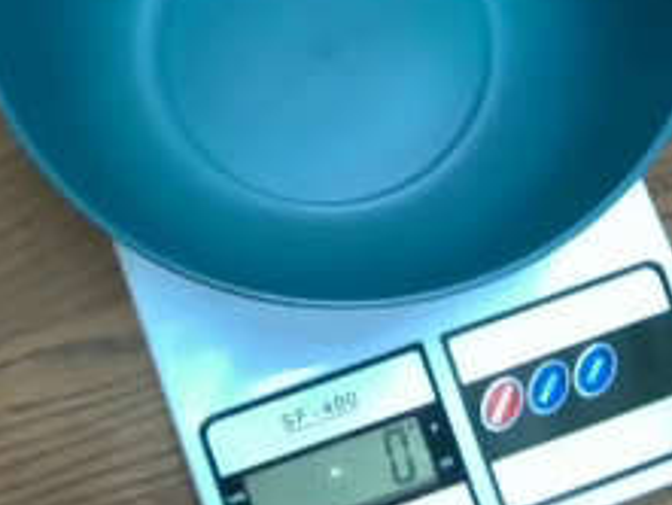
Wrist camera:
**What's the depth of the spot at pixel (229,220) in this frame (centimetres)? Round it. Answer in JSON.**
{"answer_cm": 27}

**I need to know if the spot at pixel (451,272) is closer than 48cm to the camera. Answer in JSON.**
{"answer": true}

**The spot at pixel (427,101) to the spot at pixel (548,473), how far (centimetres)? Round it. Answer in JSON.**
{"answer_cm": 11}

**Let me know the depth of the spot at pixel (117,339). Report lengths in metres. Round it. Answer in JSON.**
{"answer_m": 0.30}

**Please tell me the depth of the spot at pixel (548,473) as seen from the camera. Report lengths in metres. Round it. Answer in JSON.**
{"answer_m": 0.29}

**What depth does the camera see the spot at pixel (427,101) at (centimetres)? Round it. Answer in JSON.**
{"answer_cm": 28}

